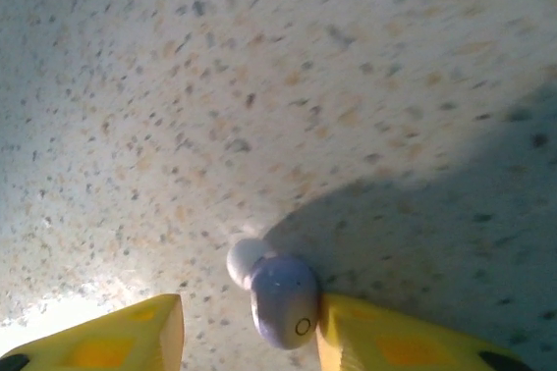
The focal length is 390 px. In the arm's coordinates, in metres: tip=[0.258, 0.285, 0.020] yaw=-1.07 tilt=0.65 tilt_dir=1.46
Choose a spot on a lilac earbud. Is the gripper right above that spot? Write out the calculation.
Lilac earbud: pixel (283, 286)
Spot straight below the gripper: (249, 314)
Offset right in the picture ~ 0.009 m
Offset up in the picture ~ 0.009 m
Picture right, in the arm's axes = (cos(yaw), sin(yaw)) = (cos(-1.07), sin(-1.07)) = (0.480, -0.877)
Picture up, in the arm's axes = (-sin(yaw), cos(yaw)) = (0.877, 0.480)
Move = offset right * picture right + offset up * picture up = 0.009 * (0.480, -0.877) + 0.009 * (0.877, 0.480) = (0.012, -0.004) m
New position = tip + move = (0.258, 0.285) + (0.012, -0.004) = (0.270, 0.281) m
Distance to move = sqrt(0.012**2 + (-0.004)**2) = 0.013 m
Lined up (within 0.02 m)? 0.013 < 0.02, so yes
